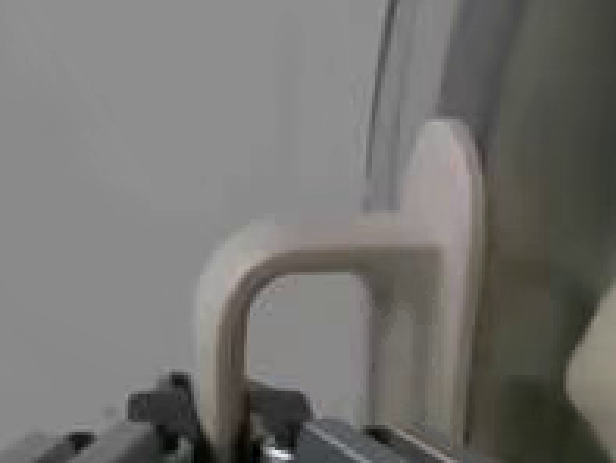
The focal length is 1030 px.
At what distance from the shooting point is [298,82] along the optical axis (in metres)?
0.496

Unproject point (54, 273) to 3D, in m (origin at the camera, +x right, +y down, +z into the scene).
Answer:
(-0.123, 0.020, 0.486)

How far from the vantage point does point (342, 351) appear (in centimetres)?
51.8

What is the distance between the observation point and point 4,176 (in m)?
0.477

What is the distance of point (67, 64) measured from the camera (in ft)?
1.561

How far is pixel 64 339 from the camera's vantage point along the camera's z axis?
1.609 ft

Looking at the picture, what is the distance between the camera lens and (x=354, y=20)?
0.497 meters

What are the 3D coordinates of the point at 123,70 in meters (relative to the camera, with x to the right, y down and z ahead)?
(-0.089, -0.077, 0.481)

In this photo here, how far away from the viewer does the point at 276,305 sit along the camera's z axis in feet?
1.679

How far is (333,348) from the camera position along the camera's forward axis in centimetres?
51.8

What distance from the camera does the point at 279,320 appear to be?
514 mm
